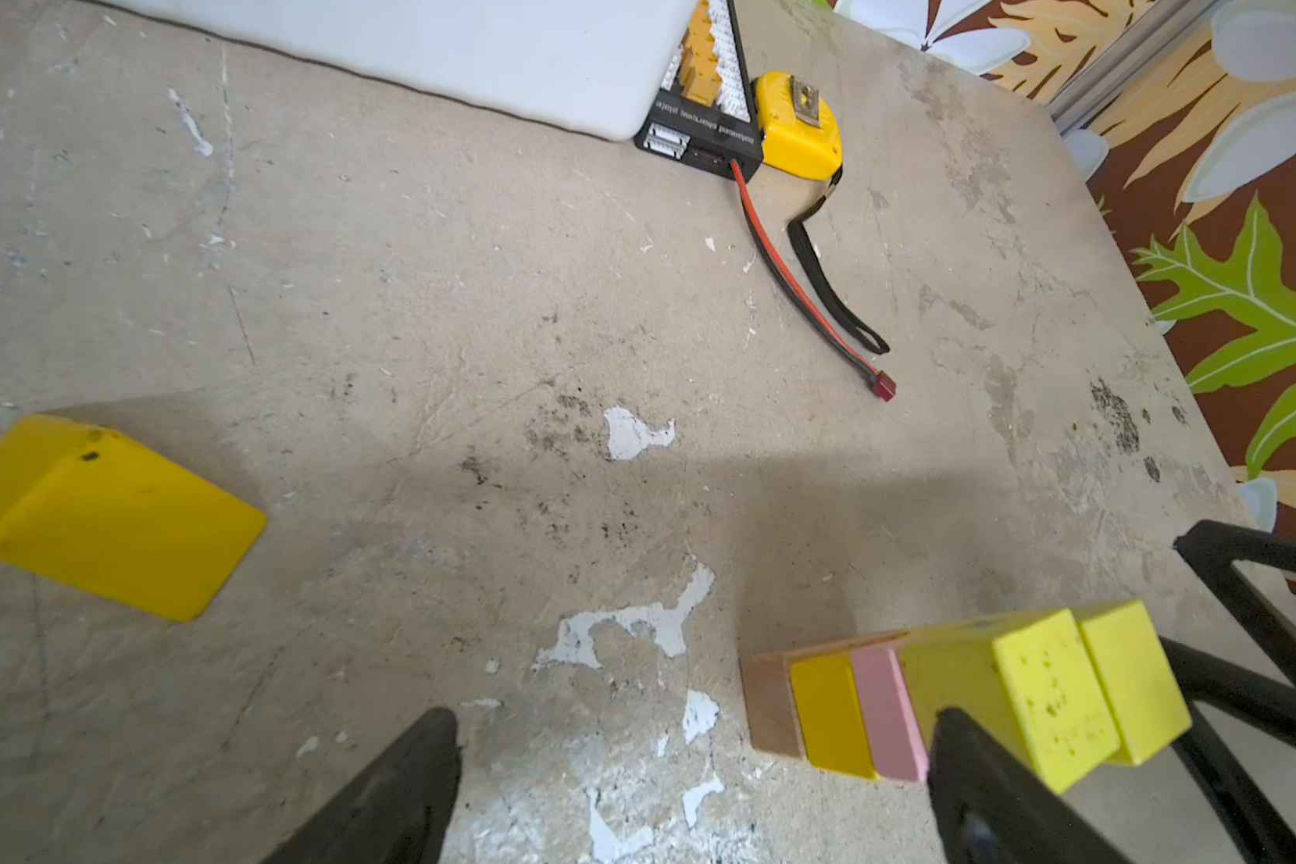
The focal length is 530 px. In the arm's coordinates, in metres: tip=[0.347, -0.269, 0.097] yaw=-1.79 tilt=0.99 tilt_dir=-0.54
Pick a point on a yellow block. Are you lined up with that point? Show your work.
Yellow block: pixel (70, 502)
Where the gripper would land if it went straight down: (570, 736)
Error right in the picture ≈ -0.119 m
Error up in the picture ≈ 0.044 m
Picture right, in the arm's axes = (cos(yaw), sin(yaw)) = (cos(-1.79), sin(-1.79)) = (-0.217, -0.976)
Picture up, in the arm's axes = (-sin(yaw), cos(yaw)) = (0.976, -0.217)
Move = error right × picture right + error up × picture up = -0.119 × (-0.217, -0.976) + 0.044 × (0.976, -0.217) = (0.069, 0.107) m
Target = tip + move = (0.347, -0.269) + (0.069, 0.107) = (0.416, -0.162) m
Distance to move = √(0.069² + 0.107²) = 0.127 m
Lined up (within 0.02 m)? 0.127 ≥ 0.02, so no
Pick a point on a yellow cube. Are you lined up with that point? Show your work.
Yellow cube: pixel (831, 717)
Where the gripper would land if it went straight down: (570, 736)
Error right in the picture ≈ 0.064 m
Error up in the picture ≈ 0.004 m
Picture right, in the arm's axes = (cos(yaw), sin(yaw)) = (cos(-1.79), sin(-1.79)) = (-0.217, -0.976)
Picture up, in the arm's axes = (-sin(yaw), cos(yaw)) = (0.976, -0.217)
Move = error right × picture right + error up × picture up = 0.064 × (-0.217, -0.976) + 0.004 × (0.976, -0.217) = (-0.010, -0.063) m
Target = tip + move = (0.347, -0.269) + (-0.010, -0.063) = (0.337, -0.332) m
Distance to move = √((-0.010)² + (-0.063)²) = 0.064 m
Lined up (within 0.02 m)? 0.064 ≥ 0.02, so no
